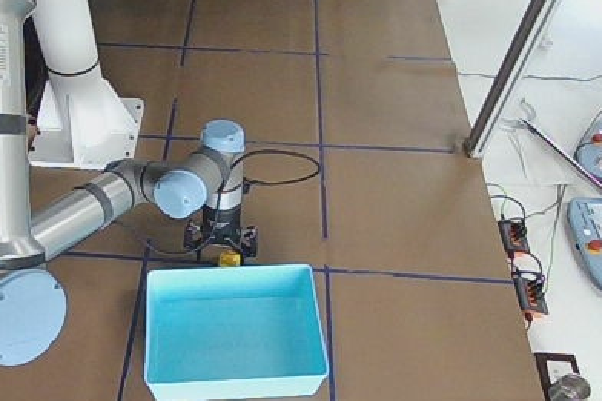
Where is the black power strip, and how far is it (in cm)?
(529, 288), 128.7 cm
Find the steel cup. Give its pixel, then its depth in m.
(568, 392), 1.086 m
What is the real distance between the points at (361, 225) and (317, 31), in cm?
79.4
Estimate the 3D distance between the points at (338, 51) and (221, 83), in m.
0.38
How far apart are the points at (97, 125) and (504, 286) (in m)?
1.02
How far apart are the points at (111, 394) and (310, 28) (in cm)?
132.0
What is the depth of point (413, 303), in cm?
119.2
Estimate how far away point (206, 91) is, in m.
1.60
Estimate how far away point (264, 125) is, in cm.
151.1
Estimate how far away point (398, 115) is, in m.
1.53
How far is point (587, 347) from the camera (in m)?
1.25
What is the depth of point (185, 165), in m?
0.93
